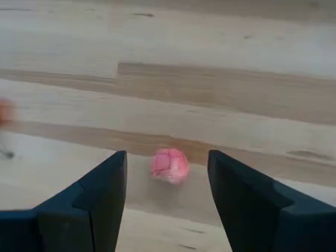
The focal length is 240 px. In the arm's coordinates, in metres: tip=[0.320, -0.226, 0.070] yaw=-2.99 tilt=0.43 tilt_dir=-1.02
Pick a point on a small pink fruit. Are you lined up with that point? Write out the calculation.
Small pink fruit: pixel (170, 165)
Going straight down, the gripper lands at: (177, 147)
Error right in the picture ≈ -0.005 m
Error up in the picture ≈ -0.011 m
Picture right, in the arm's axes = (cos(yaw), sin(yaw)) = (cos(-2.99), sin(-2.99)) = (-0.989, -0.151)
Picture up, in the arm's axes = (-sin(yaw), cos(yaw)) = (0.151, -0.989)
Move = error right × picture right + error up × picture up = -0.005 × (-0.989, -0.151) + (-0.011) × (0.151, -0.989) = (0.003, 0.012) m
New position = tip + move = (0.320, -0.226) + (0.003, 0.012) = (0.323, -0.214) m
Length of the move = √(0.003² + 0.012²) = 0.012 m
Lined up (within 0.02 m)? 0.012 < 0.02, so yes
